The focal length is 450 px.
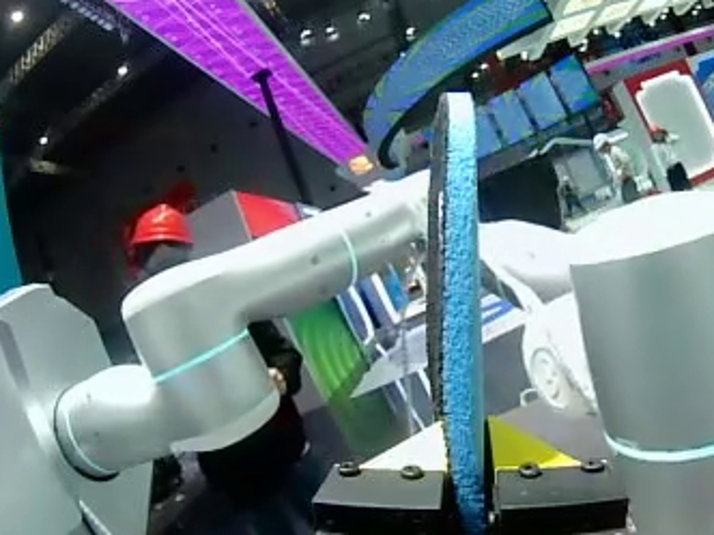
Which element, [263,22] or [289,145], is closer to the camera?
[263,22]

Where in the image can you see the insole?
(459, 299)

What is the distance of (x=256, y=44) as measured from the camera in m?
6.968

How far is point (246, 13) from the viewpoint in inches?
246.44

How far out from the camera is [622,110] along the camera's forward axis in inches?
270.26

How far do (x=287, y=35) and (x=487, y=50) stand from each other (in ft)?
11.715

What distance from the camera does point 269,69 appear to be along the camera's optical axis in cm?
776.8

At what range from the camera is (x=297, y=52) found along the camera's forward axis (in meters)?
7.701

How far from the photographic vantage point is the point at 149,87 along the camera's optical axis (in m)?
6.905

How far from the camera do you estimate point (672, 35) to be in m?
6.584

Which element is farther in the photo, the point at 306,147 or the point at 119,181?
the point at 306,147

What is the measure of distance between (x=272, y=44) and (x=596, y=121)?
5949 millimetres

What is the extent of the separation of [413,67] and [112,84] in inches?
210.74

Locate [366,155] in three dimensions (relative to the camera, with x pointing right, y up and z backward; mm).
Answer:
(139, 2117, -8530)

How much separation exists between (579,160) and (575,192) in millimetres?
601

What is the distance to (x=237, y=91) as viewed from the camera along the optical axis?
791.8 cm

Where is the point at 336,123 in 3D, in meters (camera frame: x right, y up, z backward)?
(-0.460, 2.681, -8.314)

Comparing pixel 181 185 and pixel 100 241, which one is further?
pixel 181 185
